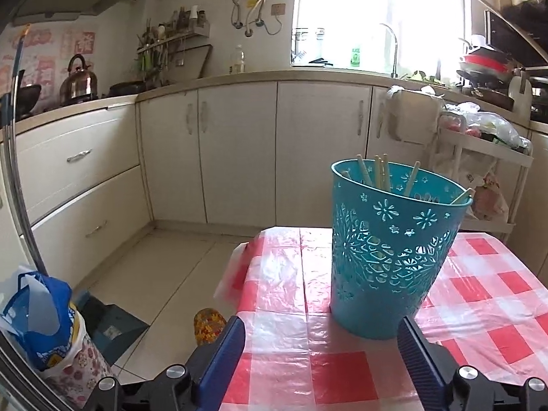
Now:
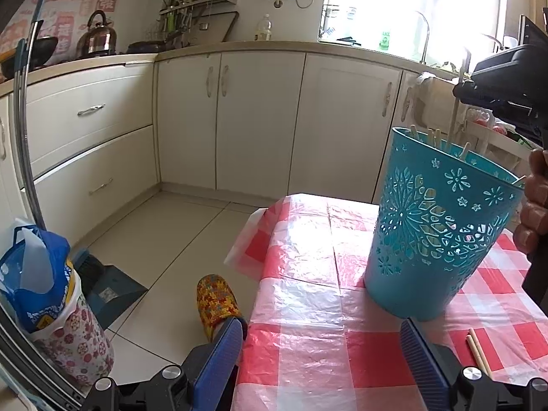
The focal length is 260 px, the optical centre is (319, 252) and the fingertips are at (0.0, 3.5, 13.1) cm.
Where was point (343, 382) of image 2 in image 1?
[306, 399]
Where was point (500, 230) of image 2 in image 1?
[445, 247]
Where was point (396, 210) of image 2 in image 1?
[340, 242]
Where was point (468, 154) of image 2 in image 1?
[418, 173]
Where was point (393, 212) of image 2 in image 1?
[339, 244]
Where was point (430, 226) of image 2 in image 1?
[370, 255]
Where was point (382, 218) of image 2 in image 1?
[333, 250]
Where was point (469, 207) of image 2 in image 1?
[402, 233]
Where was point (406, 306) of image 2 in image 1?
[365, 328]
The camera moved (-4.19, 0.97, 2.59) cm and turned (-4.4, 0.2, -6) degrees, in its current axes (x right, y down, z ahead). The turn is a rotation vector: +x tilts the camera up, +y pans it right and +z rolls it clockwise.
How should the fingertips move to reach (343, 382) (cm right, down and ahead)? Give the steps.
Match in image 1: (306, 399)
Lens distortion: too large to triangulate
Estimated depth ≈ 17.8 cm
Right of the camera ≈ 1.8 cm
Down from the camera ≈ 9.8 cm
Offset = (right, down, depth) − fingertips = (1.8, 9.8, 17.8) − (0.0, 3.5, 13.1) = (1.8, 6.3, 4.7) cm
Between the fingers? no
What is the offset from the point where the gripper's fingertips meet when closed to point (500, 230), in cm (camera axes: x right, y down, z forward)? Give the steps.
Match in image 1: (445, 247)
Lens distortion: too large to triangulate
Estimated depth ≈ 17.4 cm
Right of the camera ≈ 14.8 cm
Down from the camera ≈ -1.8 cm
Offset = (right, down, depth) − fingertips = (14.8, -1.8, 17.4) − (0.0, 3.5, 13.1) = (14.8, -5.3, 4.3) cm
Between the fingers? no
